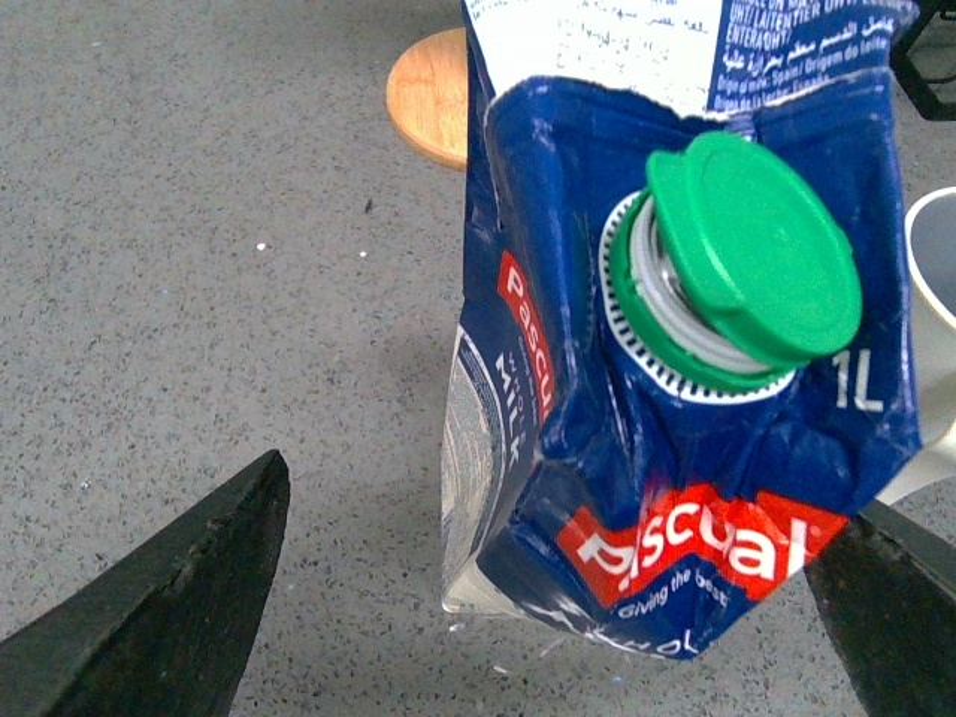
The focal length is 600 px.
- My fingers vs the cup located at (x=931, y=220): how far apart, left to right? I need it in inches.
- It comes to 6.5 in right.
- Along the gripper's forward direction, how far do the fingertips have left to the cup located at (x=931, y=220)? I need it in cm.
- Still 14.5 cm.
